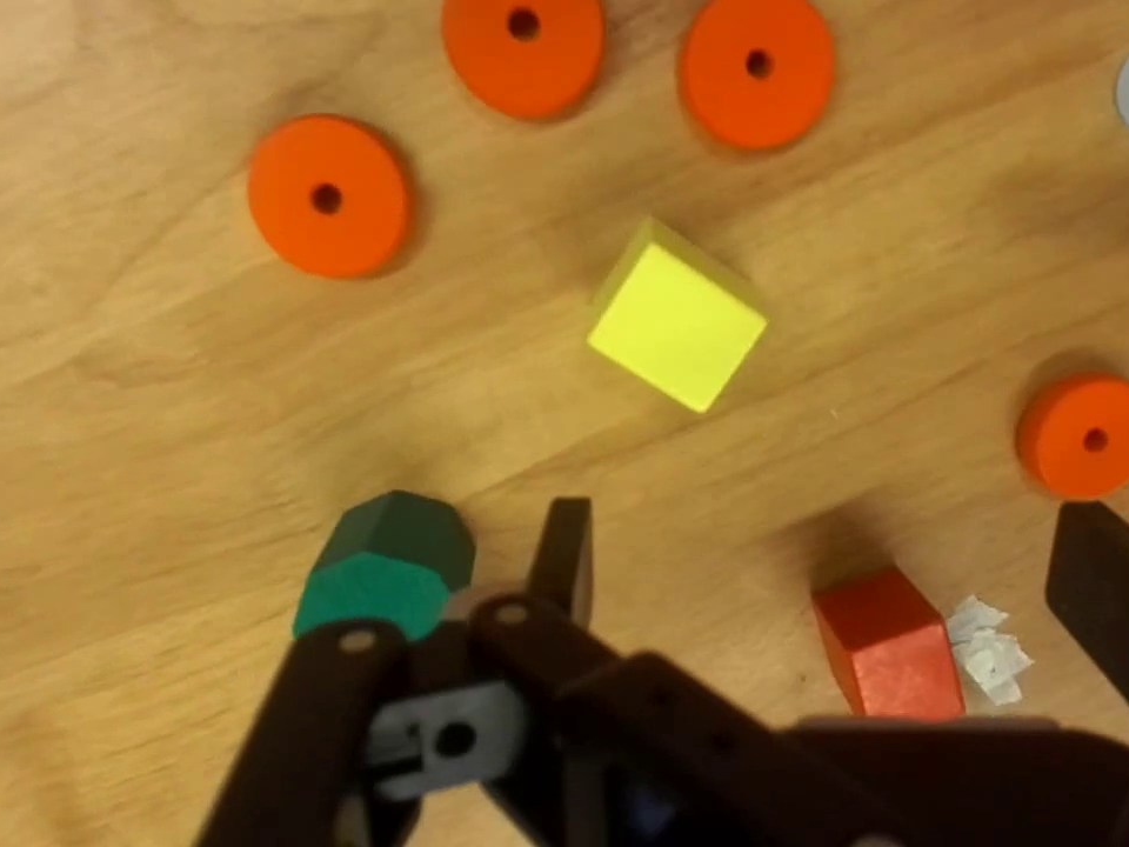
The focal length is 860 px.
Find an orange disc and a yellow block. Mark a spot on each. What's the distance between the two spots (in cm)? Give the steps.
Orange disc: at (1061, 438), depth: about 24.3 cm
Yellow block: at (677, 320), depth: about 19.9 cm
Gap in the image plane: about 11.2 cm
Depth gap = 24.3 - 19.9 = 4.4 cm
Distance = sqrt(gap in the image plane^2 + depth gap^2) = sqrt(11.2^2 + 4.4^2) = 12.0 cm
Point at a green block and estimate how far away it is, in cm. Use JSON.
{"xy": [386, 564], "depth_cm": 19.7}
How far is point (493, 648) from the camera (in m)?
0.11
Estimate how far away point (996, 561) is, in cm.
26.5
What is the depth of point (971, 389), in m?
0.25
